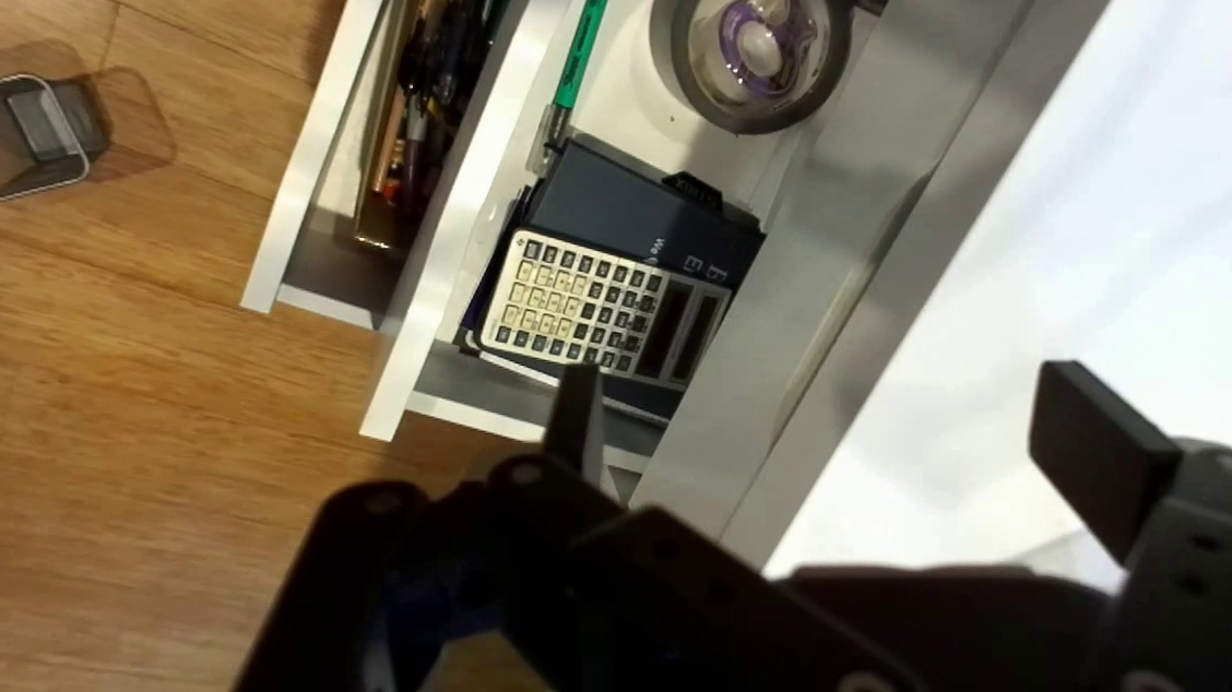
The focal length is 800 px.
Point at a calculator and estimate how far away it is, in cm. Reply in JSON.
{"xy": [595, 308], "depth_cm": 45.6}
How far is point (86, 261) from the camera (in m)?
0.859
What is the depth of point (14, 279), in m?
0.849
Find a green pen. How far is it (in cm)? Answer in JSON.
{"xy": [552, 136], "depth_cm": 44.5}
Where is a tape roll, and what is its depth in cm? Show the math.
Position in the image: (755, 6)
Endpoints: (650, 35), (850, 35)
Size in pixels = 850 - 650 = 200 px
True size ≈ 10.6 cm
Depth = focal length × true size / size in pixels = 800 × 10.6 / 200 = 42.4 cm
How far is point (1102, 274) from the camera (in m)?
0.274
